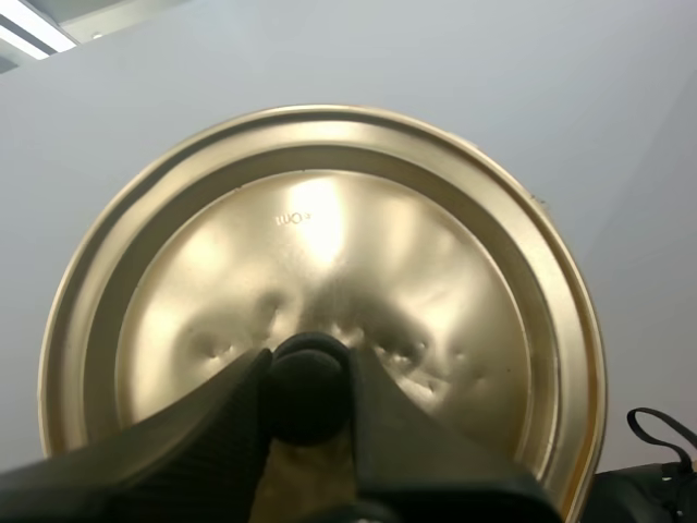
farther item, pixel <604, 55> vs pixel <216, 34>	pixel <604, 55>
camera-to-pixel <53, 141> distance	409 mm
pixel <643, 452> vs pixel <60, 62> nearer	pixel <60, 62>
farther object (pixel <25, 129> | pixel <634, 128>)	pixel <634, 128>
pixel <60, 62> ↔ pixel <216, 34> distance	148 mm
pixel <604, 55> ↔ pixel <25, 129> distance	620 mm
